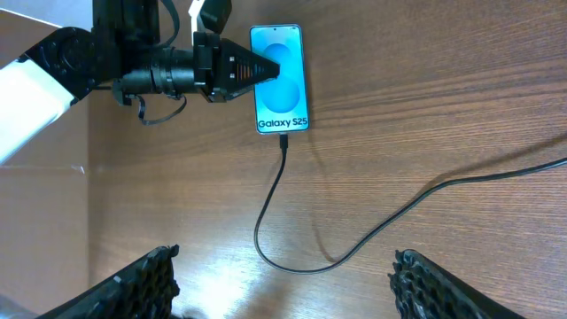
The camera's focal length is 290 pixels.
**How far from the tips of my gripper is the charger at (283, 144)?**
Distance is 31.4 cm.

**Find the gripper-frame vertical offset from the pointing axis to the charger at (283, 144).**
You'd move 7.9 cm down.

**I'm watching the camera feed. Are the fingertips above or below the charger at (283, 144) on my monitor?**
The fingertips appear below the charger at (283, 144) in the 2D image.

